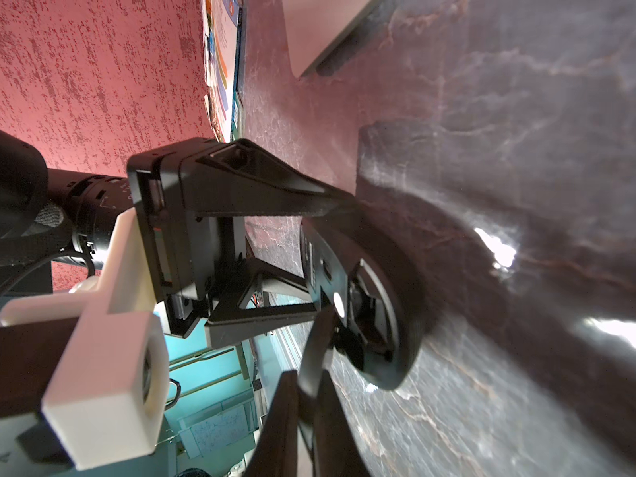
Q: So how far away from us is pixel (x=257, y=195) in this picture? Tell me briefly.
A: 4.7 in from the camera.
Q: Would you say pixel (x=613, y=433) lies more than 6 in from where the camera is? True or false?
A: False.
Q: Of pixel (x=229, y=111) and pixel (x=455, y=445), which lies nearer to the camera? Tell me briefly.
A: Looks like pixel (x=455, y=445).
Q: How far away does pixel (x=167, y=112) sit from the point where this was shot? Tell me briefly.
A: Maybe 23.2 in.
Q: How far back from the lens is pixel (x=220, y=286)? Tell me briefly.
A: 6.7 in from the camera.
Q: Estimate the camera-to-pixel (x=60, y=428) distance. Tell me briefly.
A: I'd say 2.4 in.
